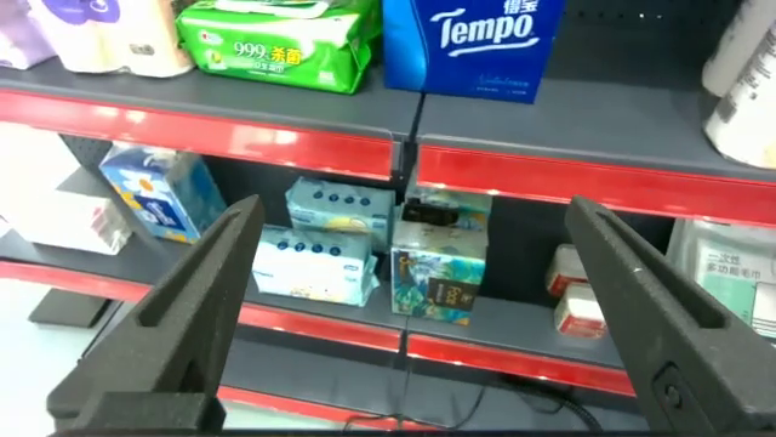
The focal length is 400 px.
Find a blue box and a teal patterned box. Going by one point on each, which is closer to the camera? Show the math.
Blue box: pixel (467, 46), depth ≈ 37.3 cm
Teal patterned box: pixel (438, 254), depth ≈ 53.6 cm
Depths: 37.3 < 53.6
Closer: blue box
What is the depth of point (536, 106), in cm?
40.4
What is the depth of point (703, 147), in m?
0.359
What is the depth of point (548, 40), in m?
0.355
